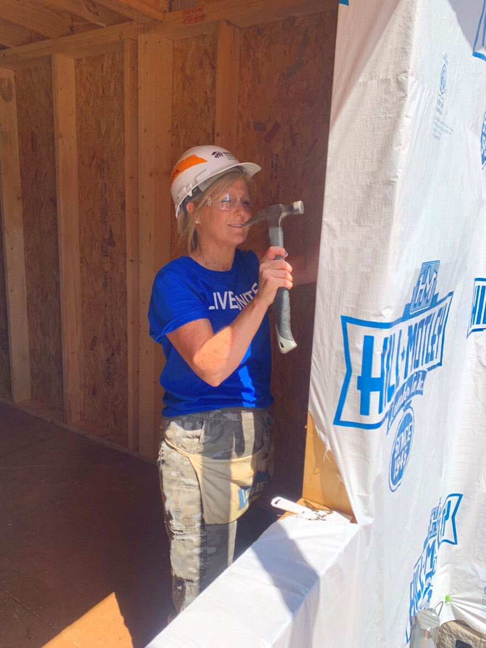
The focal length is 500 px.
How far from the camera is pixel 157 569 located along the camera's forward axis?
2.63 metres

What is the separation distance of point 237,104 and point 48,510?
263 centimetres

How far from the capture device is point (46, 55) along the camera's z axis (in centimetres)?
352

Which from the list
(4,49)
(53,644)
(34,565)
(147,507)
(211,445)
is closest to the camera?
(211,445)

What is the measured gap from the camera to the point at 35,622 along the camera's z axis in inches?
89.6

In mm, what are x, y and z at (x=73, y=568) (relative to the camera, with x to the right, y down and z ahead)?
(-880, 1272, 2605)

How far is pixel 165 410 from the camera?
1.93 metres

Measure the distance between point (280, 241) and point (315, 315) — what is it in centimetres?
39

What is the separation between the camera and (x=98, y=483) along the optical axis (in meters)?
3.33

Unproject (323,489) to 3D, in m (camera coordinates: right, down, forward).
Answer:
(0.20, 0.42, 1.26)

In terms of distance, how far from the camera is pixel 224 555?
6.12 ft

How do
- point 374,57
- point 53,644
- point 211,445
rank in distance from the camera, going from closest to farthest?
point 374,57 < point 211,445 < point 53,644

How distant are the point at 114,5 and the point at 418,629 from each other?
3147 millimetres

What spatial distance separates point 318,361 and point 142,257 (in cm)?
228

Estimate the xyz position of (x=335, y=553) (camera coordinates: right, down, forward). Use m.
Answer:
(0.20, 0.50, 1.09)

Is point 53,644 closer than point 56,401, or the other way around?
point 53,644

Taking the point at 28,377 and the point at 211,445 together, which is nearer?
the point at 211,445

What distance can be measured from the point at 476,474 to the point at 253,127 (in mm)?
2028

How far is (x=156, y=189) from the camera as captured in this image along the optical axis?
3139 millimetres

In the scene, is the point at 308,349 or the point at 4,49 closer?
the point at 308,349

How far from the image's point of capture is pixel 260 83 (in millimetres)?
2688

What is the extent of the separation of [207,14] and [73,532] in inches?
117

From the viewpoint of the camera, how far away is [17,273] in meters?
4.25
